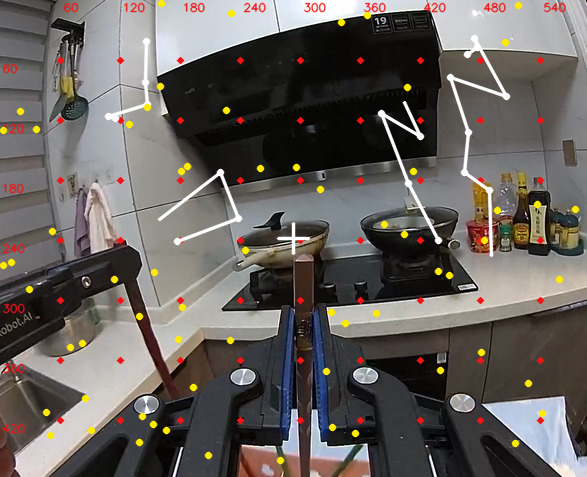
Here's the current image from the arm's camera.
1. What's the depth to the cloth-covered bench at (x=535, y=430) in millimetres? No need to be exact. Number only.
311
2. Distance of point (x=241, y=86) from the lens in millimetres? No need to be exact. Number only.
879
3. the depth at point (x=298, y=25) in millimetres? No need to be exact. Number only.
769
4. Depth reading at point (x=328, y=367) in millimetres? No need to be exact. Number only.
83
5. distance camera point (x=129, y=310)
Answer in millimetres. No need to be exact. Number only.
916
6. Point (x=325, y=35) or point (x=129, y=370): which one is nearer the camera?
point (x=129, y=370)
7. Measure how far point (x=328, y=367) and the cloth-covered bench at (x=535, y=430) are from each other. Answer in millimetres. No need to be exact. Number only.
513
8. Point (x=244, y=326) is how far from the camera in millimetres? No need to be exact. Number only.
817
